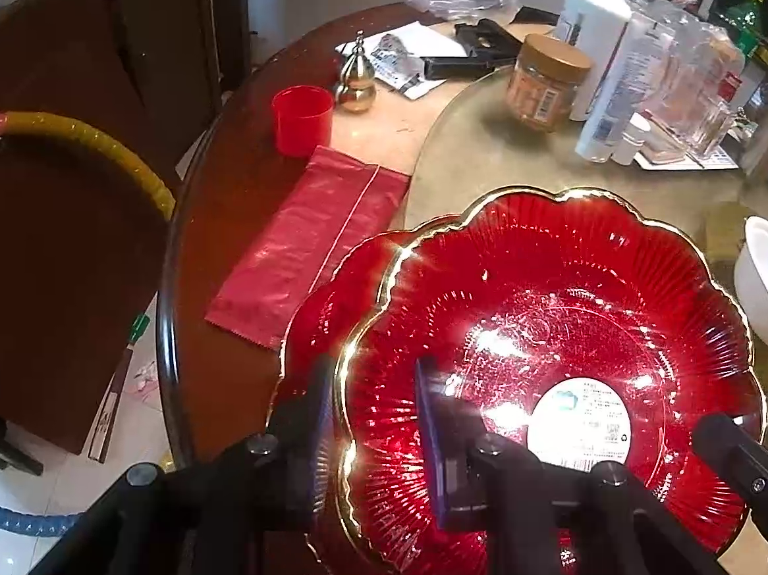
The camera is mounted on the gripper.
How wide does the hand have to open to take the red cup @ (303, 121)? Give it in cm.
Maybe 4.9 cm.
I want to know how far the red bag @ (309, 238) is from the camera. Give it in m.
The camera is 0.269 m from the red bag @ (309, 238).
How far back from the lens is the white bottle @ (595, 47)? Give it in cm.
The camera is 30.4 cm from the white bottle @ (595, 47).
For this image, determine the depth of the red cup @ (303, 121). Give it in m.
Its depth is about 0.311 m.
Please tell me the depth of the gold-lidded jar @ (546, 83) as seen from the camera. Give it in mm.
Close to 319 mm.
